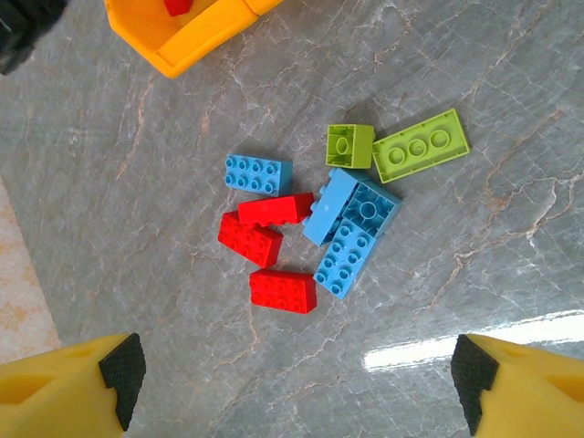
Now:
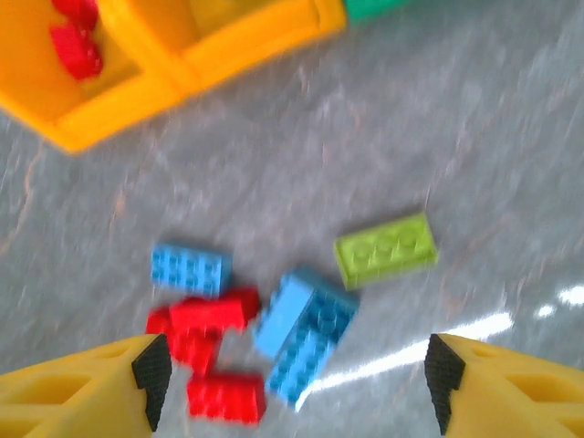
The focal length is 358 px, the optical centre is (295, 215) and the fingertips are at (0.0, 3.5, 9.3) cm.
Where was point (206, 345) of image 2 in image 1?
[267, 240]
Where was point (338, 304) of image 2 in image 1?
[380, 201]
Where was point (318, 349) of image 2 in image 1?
[361, 243]
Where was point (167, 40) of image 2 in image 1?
out of view
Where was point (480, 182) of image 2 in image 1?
[533, 74]
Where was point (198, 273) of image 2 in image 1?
[261, 177]
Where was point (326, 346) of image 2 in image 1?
[367, 241]
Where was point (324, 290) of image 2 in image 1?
[365, 187]
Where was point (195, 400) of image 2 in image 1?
[256, 290]
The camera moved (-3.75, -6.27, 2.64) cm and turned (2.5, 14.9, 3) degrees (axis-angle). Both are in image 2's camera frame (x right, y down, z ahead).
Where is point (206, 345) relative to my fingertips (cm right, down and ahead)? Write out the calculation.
In image 1: (267, 240)
Lens distortion: small
With the camera's turn undone = (267, 240) rotated by (-2.5, -14.9, -3) degrees = (171, 262)
Disparity in y = 262 − 345 = -83 px
Pixels from centre = 262 − 215 = 47 px
Depth = (focal length × move down − pixels from centre × move ahead) / disparity = (358 × (-6.27) − 47 × 2.64) / (-83) = (-2244.66 − 124.08) / (-83) = -2368.74 / (-83) = 28.5 cm
Right of the camera = (x − centre x) × depth / focal length = (206 − 295) × 28.5 / 358 = -7.1 cm
Down from the camera = (y − centre y) × depth / focal length = (345 − 215) × 28.5 / 358 = 10.3 cm
From the fingertips = (right, down, depth) − fingertips = (-7.1, 10.3, 28.5) − (0.0, 3.5, 9.3) = (-7.1, 6.8, 19.2) cm
Between the fingers? no
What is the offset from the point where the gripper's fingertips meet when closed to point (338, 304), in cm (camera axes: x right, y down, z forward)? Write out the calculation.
In image 1: (380, 201)
Lens distortion: small
With the camera's turn undone = (380, 201) rotated by (-2.5, -14.9, -3) degrees = (285, 215)
Disparity in y = 215 − 304 = -89 px
Pixels from centre = 215 − 215 = 0 px
Depth = (focal length × move down − pixels from centre × move ahead) / disparity = (358 × (-6.27) − 0 × 2.64) / (-89) = (-2244.66 − 0) / (-89) = -2244.66 / (-89) = 25.2 cm
Right of the camera = (x − centre x) × depth / focal length = (338 − 295) × 25.2 / 358 = 3.0 cm
Down from the camera = (y − centre y) × depth / focal length = (304 − 215) × 25.2 / 358 = 6.3 cm
From the fingertips = (right, down, depth) − fingertips = (3.0, 6.3, 25.2) − (0.0, 3.5, 9.3) = (3.0, 2.8, 15.9) cm
Between the fingers? no
